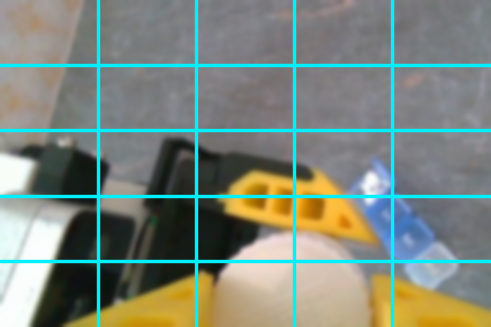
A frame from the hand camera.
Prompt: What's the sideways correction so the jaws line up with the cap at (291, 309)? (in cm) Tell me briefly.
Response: Maybe 0.1cm left.

